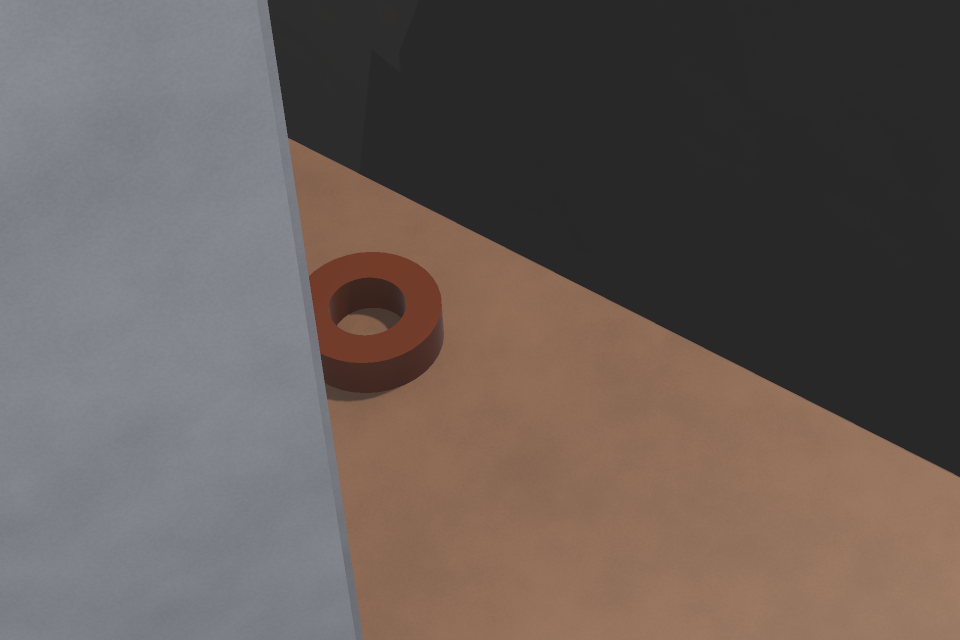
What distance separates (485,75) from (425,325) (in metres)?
0.574

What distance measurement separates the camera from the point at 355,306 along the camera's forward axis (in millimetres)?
838

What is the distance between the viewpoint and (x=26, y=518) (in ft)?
1.517

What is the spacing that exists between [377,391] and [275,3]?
0.704 meters

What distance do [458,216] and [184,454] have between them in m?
1.025

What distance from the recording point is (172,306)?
0.432 meters

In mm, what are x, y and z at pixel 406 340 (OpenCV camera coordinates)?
(-30, 8, 803)

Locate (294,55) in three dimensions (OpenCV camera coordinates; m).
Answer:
(-0.139, -0.198, 1.483)

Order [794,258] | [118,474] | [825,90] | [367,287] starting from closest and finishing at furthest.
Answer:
[118,474] < [367,287] < [825,90] < [794,258]

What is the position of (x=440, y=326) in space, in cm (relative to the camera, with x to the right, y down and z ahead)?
(-1.6, 0.3, 81.6)

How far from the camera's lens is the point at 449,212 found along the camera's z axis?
149.0cm

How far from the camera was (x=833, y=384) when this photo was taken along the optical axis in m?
1.339

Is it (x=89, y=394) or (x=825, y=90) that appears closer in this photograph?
(x=89, y=394)

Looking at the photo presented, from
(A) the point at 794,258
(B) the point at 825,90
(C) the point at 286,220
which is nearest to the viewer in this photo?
(C) the point at 286,220

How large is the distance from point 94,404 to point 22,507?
0.035 metres

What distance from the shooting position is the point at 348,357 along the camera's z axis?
799 millimetres

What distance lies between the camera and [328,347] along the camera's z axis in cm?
80.2

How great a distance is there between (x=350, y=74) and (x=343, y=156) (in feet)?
0.308

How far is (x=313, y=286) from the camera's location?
0.825 m

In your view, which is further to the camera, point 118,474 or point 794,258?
point 794,258

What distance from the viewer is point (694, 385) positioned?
0.807 m

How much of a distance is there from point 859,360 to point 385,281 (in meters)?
0.562
